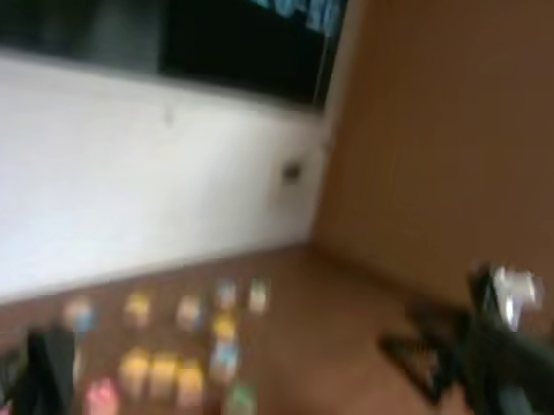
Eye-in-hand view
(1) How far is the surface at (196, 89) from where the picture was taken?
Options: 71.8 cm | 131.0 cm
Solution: 71.8 cm
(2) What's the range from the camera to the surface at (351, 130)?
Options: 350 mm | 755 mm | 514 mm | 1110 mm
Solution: 1110 mm
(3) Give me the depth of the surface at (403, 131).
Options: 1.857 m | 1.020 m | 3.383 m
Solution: 1.020 m
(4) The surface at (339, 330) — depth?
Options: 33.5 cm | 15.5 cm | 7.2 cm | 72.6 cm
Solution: 72.6 cm
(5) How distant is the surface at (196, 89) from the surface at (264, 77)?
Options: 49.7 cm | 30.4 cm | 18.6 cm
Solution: 18.6 cm
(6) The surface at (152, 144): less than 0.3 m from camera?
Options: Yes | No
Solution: No
